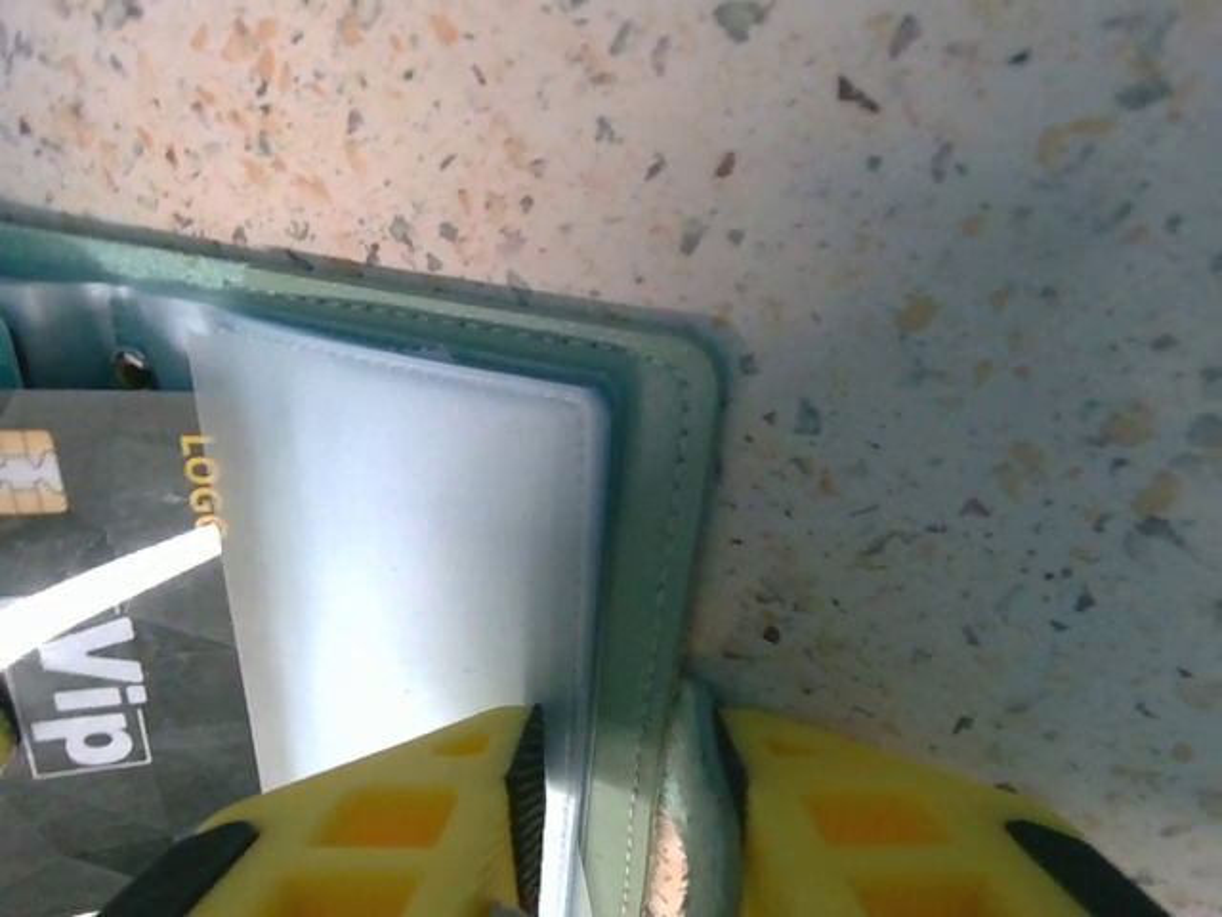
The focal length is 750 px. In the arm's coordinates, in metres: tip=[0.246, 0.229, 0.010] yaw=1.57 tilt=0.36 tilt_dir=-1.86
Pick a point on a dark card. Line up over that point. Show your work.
Dark card: pixel (115, 631)
Spot straight below the gripper: (624, 743)
Offset right in the picture: about -0.070 m
Offset up in the picture: about 0.009 m
Picture right, in the arm's axes = (cos(yaw), sin(yaw)) = (cos(1.57), sin(1.57)) = (0.001, 1.000)
Picture up, in the arm's axes = (-sin(yaw), cos(yaw)) = (-1.000, 0.001)
Move = offset right * picture right + offset up * picture up = -0.070 * (0.001, 1.000) + 0.009 * (-1.000, 0.001) = (-0.009, -0.070) m
Goal = tip + move = (0.246, 0.229) + (-0.009, -0.070) = (0.237, 0.159) m
Length of the move = sqrt((-0.009)^2 + (-0.070)^2) = 0.071 m
Lined up to begin with (within 0.02 m)? 0.071 >= 0.02, so no
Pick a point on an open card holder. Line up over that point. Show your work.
Open card holder: pixel (659, 442)
Spot straight below the gripper: (624, 743)
Offset right in the picture: about 0.004 m
Offset up in the picture: about 0.040 m
Picture right, in the arm's axes = (cos(yaw), sin(yaw)) = (cos(1.57), sin(1.57)) = (0.001, 1.000)
Picture up, in the arm's axes = (-sin(yaw), cos(yaw)) = (-1.000, 0.001)
Move = offset right * picture right + offset up * picture up = 0.004 * (0.001, 1.000) + 0.040 * (-1.000, 0.001) = (-0.040, 0.004) m
Goal = tip + move = (0.246, 0.229) + (-0.040, 0.004) = (0.206, 0.233) m
Length of the move = sqrt((-0.040)^2 + 0.004^2) = 0.040 m
Lined up to begin with (within 0.02 m)? 0.040 >= 0.02, so no
